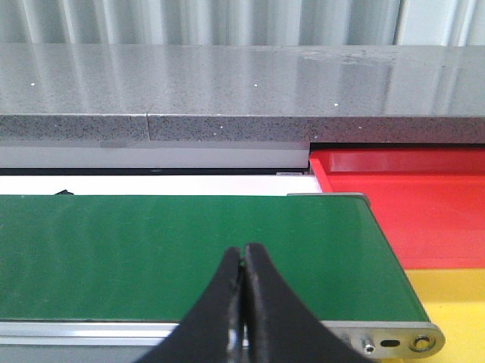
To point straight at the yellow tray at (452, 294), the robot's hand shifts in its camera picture down.
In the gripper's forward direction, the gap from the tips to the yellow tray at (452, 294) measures 17.6 centimeters.
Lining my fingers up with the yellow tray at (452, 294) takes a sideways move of 18.2 centimeters right.
